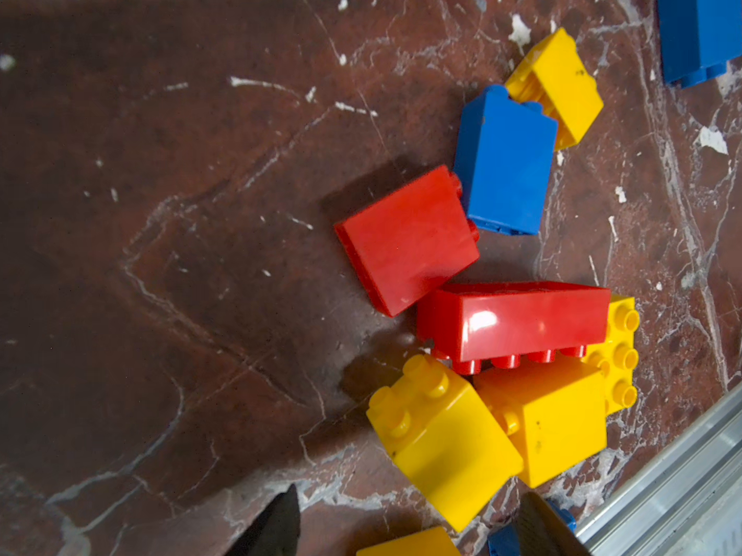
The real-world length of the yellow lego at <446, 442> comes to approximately 0.048 m.
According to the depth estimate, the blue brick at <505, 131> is 0.119 m from the camera.
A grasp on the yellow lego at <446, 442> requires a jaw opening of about 0.031 m.
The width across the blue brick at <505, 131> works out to 0.035 m.
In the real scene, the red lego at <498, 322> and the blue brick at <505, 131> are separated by 0.061 m, point to point.
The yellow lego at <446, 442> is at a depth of 0.108 m.
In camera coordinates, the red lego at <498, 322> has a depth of 0.110 m.
